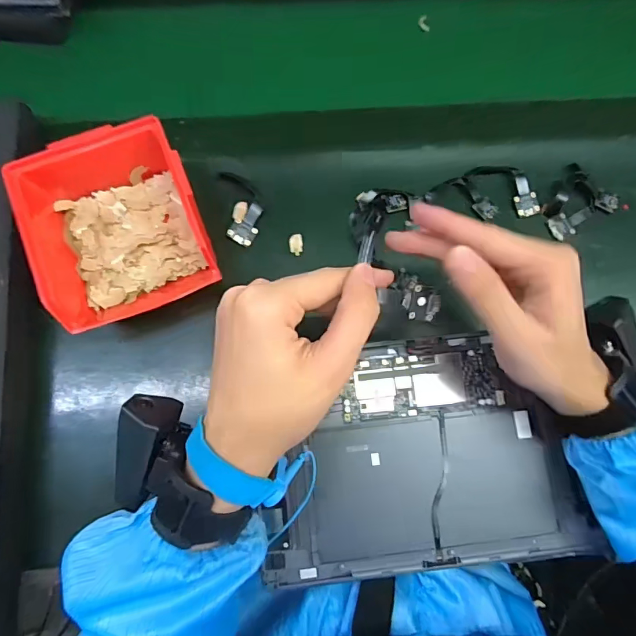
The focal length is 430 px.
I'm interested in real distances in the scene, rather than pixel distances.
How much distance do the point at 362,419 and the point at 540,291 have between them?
157mm

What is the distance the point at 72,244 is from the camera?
37.2 centimetres

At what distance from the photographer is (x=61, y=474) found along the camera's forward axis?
1.137ft

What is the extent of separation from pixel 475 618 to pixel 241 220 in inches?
16.19

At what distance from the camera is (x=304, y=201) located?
0.392 m

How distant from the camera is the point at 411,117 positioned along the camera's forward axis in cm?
44.4

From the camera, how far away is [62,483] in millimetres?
345

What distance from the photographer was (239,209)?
1.266ft

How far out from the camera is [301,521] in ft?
1.028

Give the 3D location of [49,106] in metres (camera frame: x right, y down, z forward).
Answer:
(-0.273, -0.216, 0.461)

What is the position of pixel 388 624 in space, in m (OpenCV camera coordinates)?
(0.058, 0.250, 0.342)

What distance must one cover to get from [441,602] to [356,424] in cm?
20.2

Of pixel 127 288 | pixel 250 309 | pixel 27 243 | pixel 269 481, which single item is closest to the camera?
pixel 250 309

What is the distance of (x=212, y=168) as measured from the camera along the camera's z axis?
15.35 inches

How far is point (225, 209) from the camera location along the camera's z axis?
385mm

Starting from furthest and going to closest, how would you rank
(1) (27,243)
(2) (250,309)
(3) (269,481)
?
(1) (27,243) → (3) (269,481) → (2) (250,309)

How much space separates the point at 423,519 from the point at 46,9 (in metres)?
0.556

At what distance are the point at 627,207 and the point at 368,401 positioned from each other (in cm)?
29.6

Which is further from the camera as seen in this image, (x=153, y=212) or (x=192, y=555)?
(x=153, y=212)

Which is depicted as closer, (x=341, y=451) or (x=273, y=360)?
(x=273, y=360)

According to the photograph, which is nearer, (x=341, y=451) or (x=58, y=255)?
(x=341, y=451)

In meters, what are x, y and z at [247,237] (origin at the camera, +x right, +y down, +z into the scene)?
(-0.061, -0.070, 0.382)

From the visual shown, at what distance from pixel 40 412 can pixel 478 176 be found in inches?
16.57
